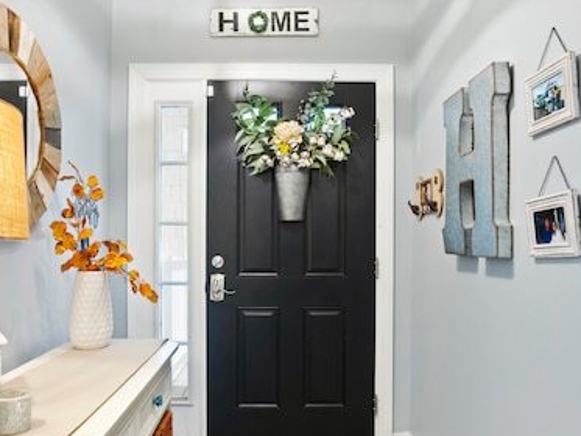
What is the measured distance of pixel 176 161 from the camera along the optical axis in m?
2.87

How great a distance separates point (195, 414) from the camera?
2.76 meters

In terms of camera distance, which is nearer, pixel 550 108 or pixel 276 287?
pixel 550 108

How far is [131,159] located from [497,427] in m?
2.24

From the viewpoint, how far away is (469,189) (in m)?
2.02

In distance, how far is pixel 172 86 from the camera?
2.87 meters

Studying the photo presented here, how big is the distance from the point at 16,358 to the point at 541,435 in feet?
5.65

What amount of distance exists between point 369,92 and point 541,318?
5.70 ft

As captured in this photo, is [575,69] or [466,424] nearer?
[575,69]

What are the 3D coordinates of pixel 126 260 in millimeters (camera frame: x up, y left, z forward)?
(-164, 625, 1881)

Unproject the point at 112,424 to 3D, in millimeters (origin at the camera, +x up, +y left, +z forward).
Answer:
(-496, 427, 1167)

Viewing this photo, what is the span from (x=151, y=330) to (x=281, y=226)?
94cm

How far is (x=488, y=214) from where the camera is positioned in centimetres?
181

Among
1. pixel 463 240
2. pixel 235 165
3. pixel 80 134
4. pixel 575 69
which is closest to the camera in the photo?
pixel 575 69

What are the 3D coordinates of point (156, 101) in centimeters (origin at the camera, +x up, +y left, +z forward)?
(66, 77, 287)

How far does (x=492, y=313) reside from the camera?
1813 mm

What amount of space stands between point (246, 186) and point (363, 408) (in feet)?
4.66

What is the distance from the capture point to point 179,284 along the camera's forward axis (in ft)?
9.28

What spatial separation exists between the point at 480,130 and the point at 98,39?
1.99m

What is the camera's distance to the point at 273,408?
9.10 ft

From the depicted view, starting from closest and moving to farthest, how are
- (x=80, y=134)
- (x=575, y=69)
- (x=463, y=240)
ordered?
(x=575, y=69)
(x=463, y=240)
(x=80, y=134)

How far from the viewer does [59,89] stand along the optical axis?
2.16 m
